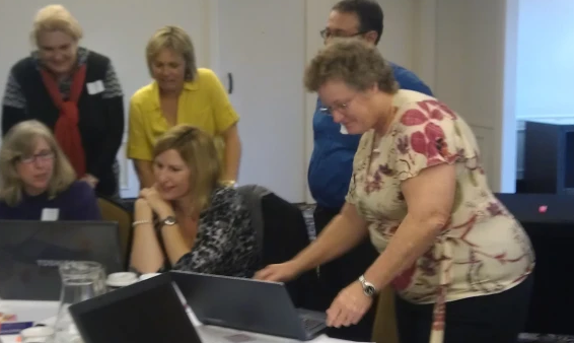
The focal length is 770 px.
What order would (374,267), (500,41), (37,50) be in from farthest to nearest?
(500,41)
(37,50)
(374,267)

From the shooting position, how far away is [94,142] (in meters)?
3.21

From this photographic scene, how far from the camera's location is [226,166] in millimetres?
3304

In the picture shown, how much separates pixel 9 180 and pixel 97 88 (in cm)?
73

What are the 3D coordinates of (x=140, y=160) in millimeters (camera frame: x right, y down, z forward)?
(-614, -45, 3212)

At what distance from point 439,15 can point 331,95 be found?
5436 mm

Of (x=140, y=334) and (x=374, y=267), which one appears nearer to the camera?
(x=140, y=334)

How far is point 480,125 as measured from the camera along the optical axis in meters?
6.69

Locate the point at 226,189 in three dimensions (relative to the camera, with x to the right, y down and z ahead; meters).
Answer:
(-0.19, 0.06, 2.38)

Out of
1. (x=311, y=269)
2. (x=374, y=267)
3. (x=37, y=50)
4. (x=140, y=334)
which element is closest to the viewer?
(x=140, y=334)

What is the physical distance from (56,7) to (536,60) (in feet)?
17.5

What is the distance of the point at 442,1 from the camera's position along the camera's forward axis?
6.95 meters

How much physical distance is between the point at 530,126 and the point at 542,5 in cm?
115

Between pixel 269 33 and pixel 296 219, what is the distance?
4.45 metres

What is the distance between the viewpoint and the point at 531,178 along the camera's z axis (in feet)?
23.2

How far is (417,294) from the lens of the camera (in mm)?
1895

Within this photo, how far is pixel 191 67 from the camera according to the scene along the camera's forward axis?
3.16 metres

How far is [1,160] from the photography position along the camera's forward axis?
255 cm

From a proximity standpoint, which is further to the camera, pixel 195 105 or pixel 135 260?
pixel 195 105

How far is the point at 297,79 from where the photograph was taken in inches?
266

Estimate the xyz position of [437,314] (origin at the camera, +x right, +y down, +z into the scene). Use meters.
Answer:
(0.36, 0.34, 1.82)

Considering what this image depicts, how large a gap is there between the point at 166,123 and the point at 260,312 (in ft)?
5.26

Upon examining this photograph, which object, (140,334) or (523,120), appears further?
(523,120)
